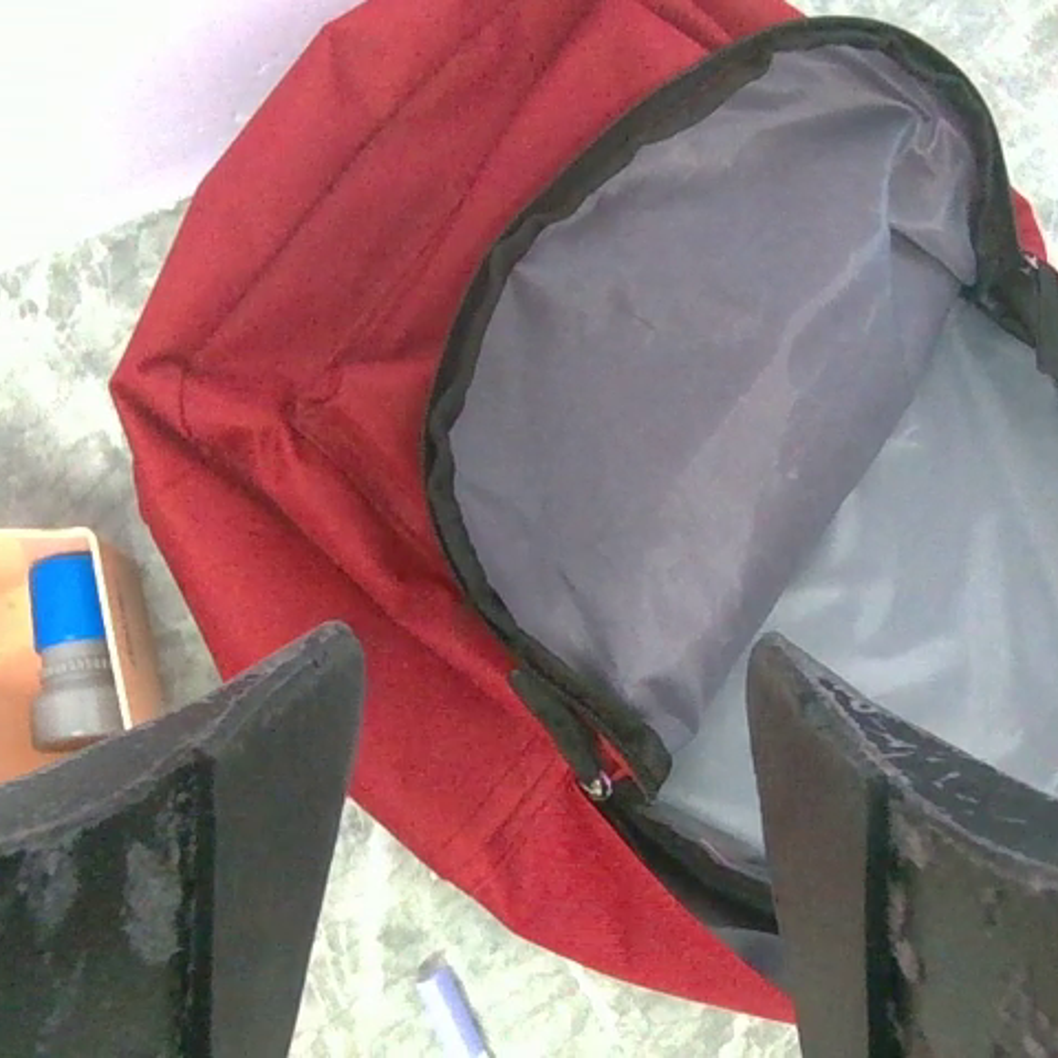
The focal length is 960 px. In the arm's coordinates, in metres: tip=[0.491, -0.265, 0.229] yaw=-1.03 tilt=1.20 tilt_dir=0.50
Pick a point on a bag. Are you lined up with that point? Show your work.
Bag: at (556, 781)
Going straight down, the gripper lands at: (511, 749)
Gap right in the image ~ 0.016 m
Gap up in the image ~ -0.010 m
Image right, in the arm's axes = (cos(yaw), sin(yaw)) = (cos(-1.03), sin(-1.03)) = (0.515, -0.857)
Image up, in the arm's axes = (-sin(yaw), cos(yaw)) = (0.857, 0.515)
Move = gap right * image right + gap up * image up = 0.016 * (0.515, -0.857) + (-0.010) * (0.857, 0.515) = (0.000, -0.019) m
Target = tip + move = (0.491, -0.265) + (0.000, -0.019) = (0.491, -0.284) m
Length of the move = sqrt(0.000**2 + (-0.019)**2) = 0.019 m
Lined up (within 0.02 m)? 0.019 < 0.02, so yes
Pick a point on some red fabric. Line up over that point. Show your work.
Red fabric: at (446, 98)
Going straight down, the gripper lands at: (511, 749)
Gap right in the image ~ -0.036 m
Gap up in the image ~ 0.241 m
Image right, in the arm's axes = (cos(yaw), sin(yaw)) = (cos(-1.03), sin(-1.03)) = (0.515, -0.857)
Image up, in the arm's axes = (-sin(yaw), cos(yaw)) = (0.857, 0.515)
Move = gap right * image right + gap up * image up = -0.036 * (0.515, -0.857) + 0.241 * (0.857, 0.515) = (0.188, 0.155) m
Target = tip + move = (0.491, -0.265) + (0.188, 0.155) = (0.679, -0.110) m
Length of the move = sqrt(0.188**2 + 0.155**2) = 0.244 m
Already lined up (within 0.02 m)? 0.244 >= 0.02, so no
